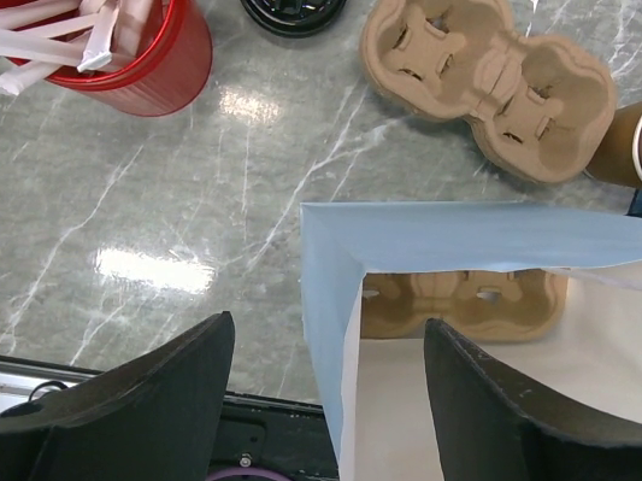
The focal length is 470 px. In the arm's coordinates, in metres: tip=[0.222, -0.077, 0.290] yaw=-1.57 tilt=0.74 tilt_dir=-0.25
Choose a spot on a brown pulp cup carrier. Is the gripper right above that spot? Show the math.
Brown pulp cup carrier: at (442, 51)
Spot straight below the gripper: (274, 237)
Gap right in the picture ≈ 0.140 m
Gap up in the picture ≈ 0.158 m
Picture right, in the arm's axes = (cos(yaw), sin(yaw)) = (cos(-1.57), sin(-1.57)) = (0.001, -1.000)
Picture up, in the arm's axes = (-sin(yaw), cos(yaw)) = (1.000, 0.001)
Move = gap right × picture right + gap up × picture up = 0.140 × (0.001, -1.000) + 0.158 × (1.000, 0.001) = (0.158, -0.140) m
Goal = tip + move = (0.222, -0.077) + (0.158, -0.140) = (0.380, -0.217) m
Length of the move = √(0.158² + (-0.140)²) = 0.211 m
Lined up (within 0.02 m)? 0.211 ≥ 0.02, so no
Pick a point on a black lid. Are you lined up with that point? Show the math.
Black lid: at (290, 7)
Spot straight below the gripper: (274, 237)
Gap right in the picture ≈ 0.014 m
Gap up in the picture ≈ 0.184 m
Picture right, in the arm's axes = (cos(yaw), sin(yaw)) = (cos(-1.57), sin(-1.57)) = (0.001, -1.000)
Picture up, in the arm's axes = (-sin(yaw), cos(yaw)) = (1.000, 0.001)
Move = gap right × picture right + gap up × picture up = 0.014 × (0.001, -1.000) + 0.184 × (1.000, 0.001) = (0.184, -0.014) m
Goal = tip + move = (0.222, -0.077) + (0.184, -0.014) = (0.406, -0.091) m
Length of the move = √(0.184² + (-0.014)²) = 0.185 m
Lined up (within 0.02 m)? 0.185 ≥ 0.02, so no
